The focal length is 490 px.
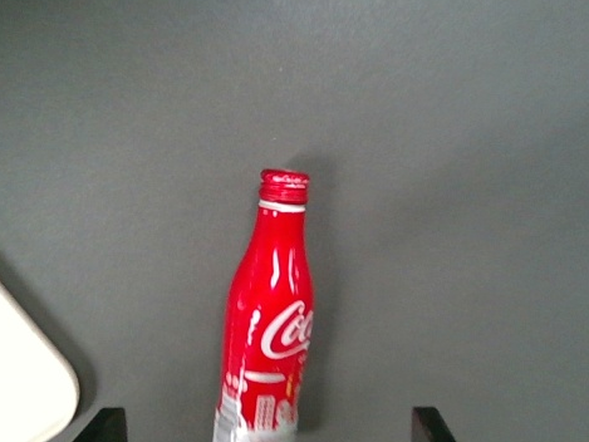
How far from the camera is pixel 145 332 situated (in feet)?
1.018

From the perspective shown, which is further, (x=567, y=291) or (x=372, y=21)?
(x=567, y=291)

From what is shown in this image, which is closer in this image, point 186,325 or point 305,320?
point 305,320

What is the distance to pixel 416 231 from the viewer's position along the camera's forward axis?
305mm

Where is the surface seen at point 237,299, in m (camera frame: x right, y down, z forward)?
(-0.031, 0.043, 0.261)

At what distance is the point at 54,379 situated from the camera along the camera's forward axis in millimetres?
311

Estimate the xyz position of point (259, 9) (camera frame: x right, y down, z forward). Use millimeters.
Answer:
(-20, -122, 286)

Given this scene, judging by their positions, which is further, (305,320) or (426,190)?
(426,190)

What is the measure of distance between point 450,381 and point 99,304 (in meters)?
0.236

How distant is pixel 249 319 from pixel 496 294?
165 mm

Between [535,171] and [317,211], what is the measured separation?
0.452 feet

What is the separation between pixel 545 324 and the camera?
314 millimetres

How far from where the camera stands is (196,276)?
12.04 inches

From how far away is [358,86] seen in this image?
292 millimetres

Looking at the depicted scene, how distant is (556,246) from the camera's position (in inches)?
12.10

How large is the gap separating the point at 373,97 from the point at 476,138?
6.8cm

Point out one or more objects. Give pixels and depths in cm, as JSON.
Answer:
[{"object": "small slim red coke bottle", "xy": [268, 339], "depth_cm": 25.3}]

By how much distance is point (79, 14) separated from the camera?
0.284 meters
